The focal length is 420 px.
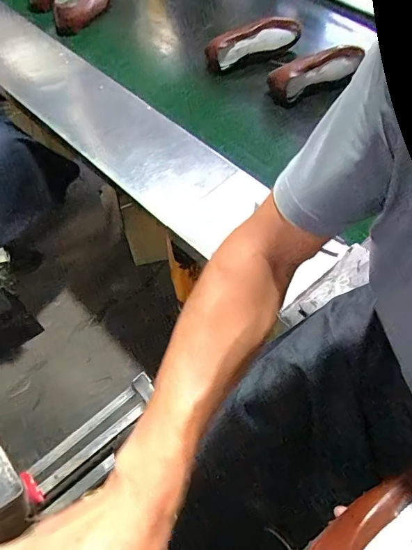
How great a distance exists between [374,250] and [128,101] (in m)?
0.902

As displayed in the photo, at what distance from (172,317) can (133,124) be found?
76.4 cm

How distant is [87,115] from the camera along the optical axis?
1044 millimetres

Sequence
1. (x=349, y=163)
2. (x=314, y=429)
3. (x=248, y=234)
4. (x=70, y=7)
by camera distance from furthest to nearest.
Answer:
(x=70, y=7) > (x=314, y=429) > (x=248, y=234) > (x=349, y=163)

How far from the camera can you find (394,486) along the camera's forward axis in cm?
43.4

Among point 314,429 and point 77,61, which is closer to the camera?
point 314,429

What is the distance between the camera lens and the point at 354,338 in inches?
23.14

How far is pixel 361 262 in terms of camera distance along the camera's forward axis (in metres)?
0.743

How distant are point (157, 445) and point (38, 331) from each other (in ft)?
4.274

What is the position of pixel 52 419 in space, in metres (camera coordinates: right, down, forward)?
(-0.489, 0.460, 1.330)

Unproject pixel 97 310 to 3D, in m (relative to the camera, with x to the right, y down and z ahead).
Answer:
(-0.408, 0.133, 1.574)

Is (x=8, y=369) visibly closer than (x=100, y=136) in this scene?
No

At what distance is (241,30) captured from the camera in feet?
3.849

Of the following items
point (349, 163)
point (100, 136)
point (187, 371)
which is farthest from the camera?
point (100, 136)

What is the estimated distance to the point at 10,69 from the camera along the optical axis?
1203mm

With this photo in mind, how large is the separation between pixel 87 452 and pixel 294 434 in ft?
2.276

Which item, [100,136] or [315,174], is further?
[100,136]

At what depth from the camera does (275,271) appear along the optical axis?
0.385 meters

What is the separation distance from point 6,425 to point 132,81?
1256 millimetres

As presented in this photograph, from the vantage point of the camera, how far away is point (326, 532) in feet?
1.412

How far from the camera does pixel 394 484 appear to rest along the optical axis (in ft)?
1.435

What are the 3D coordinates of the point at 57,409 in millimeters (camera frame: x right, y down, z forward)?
(-483, 435, 1357)

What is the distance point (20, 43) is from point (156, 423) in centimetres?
127.2
